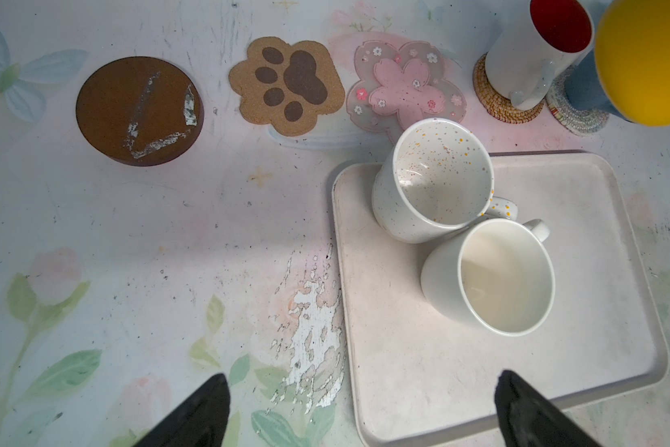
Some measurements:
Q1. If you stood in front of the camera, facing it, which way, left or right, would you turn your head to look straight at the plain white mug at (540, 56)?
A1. Left.

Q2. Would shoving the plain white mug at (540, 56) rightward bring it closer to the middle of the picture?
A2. No.

